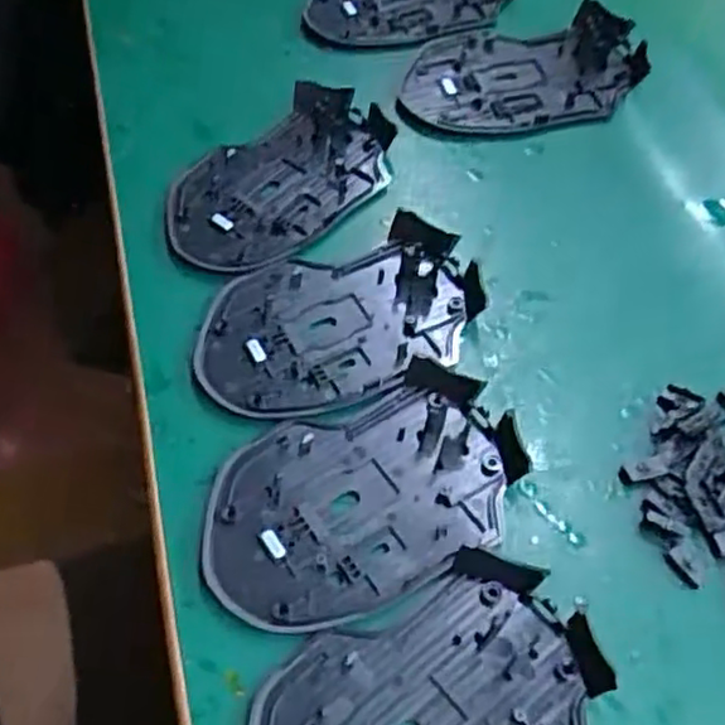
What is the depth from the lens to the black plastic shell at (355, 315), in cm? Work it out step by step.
Opposite edges: (195, 383), (477, 263)
Actual size across the line of sight ≈ 12.4 cm
Size in the image = √((477 - 195)² + (383 - 263)²) = 306 px
Focal length ≈ 780 px
Distance = focal length × actual size / size in the image = 780 × 12.4 / 306 = 31.6 cm
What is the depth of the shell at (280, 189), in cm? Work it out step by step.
Opposite edges: (179, 260), (377, 104)
Actual size across the line of sight ≈ 11.7 cm
Size in the image = √((377 - 179)² + (260 - 104)²) = 252 px
Distance = focal length × actual size / size in the image = 780 × 11.7 / 252 = 36.2 cm
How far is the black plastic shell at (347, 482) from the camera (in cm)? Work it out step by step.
Opposite edges: (201, 577), (516, 427)
Actual size across the line of sight ≈ 12.2 cm
Size in the image = √((516 - 201)² + (577 - 427)²) = 349 px
Distance = focal length × actual size / size in the image = 780 × 12.2 / 349 = 27.3 cm
